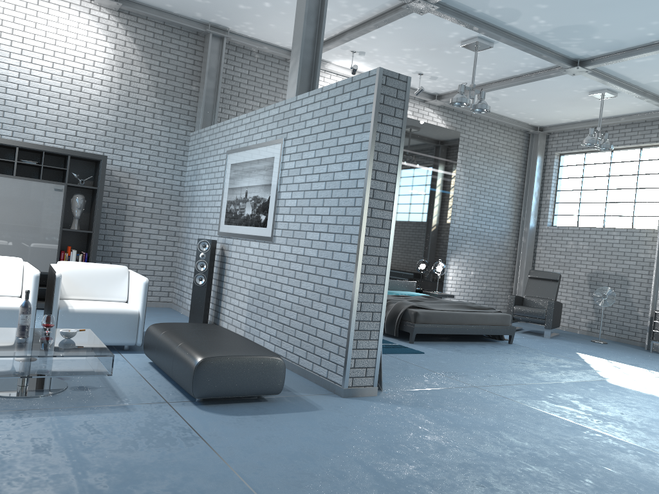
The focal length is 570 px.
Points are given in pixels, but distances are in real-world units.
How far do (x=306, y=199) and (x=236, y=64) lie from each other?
4.21 meters

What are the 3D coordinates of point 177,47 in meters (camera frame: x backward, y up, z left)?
(-7.94, 2.77, 2.12)

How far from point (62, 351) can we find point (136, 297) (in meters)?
1.73

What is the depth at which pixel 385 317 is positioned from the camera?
761 cm

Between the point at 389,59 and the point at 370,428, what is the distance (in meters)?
6.35

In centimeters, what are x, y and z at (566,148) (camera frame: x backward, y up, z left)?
(-1133, 195, -469)

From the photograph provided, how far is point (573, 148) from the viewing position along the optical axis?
36.7 feet

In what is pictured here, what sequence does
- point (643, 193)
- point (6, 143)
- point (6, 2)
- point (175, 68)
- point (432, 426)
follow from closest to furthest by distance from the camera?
point (432, 426) < point (6, 143) < point (6, 2) < point (175, 68) < point (643, 193)

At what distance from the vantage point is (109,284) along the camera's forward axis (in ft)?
17.9

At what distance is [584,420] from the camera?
4.40 metres

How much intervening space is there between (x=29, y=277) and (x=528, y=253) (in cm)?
941

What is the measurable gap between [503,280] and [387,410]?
27.0ft

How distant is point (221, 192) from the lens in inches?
269

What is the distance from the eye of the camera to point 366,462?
3039 millimetres

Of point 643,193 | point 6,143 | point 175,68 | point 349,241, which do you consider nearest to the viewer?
point 349,241

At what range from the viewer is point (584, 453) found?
11.8 ft

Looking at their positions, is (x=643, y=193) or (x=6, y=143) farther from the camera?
(x=643, y=193)

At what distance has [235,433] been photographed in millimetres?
3260

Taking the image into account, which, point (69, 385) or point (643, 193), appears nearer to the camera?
point (69, 385)

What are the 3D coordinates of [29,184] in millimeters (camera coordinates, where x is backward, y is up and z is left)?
(-6572, 723, 3457)

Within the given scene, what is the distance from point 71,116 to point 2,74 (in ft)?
2.83

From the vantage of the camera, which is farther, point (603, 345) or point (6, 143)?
point (603, 345)

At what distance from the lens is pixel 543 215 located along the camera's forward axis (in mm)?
11630
